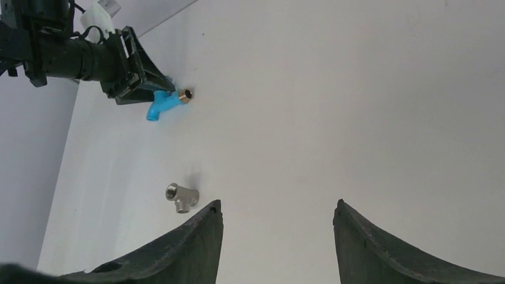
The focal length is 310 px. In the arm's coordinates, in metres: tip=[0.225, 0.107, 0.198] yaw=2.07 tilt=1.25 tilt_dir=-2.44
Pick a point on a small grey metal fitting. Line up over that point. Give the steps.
Small grey metal fitting: at (183, 196)
Where the gripper would land: (378, 238)
Error right in the picture ≈ -0.263 m
Error up in the picture ≈ 0.067 m
Picture right, in the arm's axes = (cos(yaw), sin(yaw)) = (cos(2.07), sin(2.07)) = (-0.479, 0.878)
Picture up, in the arm's axes = (-sin(yaw), cos(yaw)) = (-0.878, -0.479)
Move = error right × picture right + error up × picture up = -0.263 × (-0.479, 0.878) + 0.067 × (-0.878, -0.479) = (0.067, -0.263) m
Goal = tip + move = (0.225, 0.107) + (0.067, -0.263) = (0.292, -0.156) m
Distance to move = √(0.067² + (-0.263)²) = 0.271 m
Lined up already (within 0.02 m)? 0.271 ≥ 0.02, so no
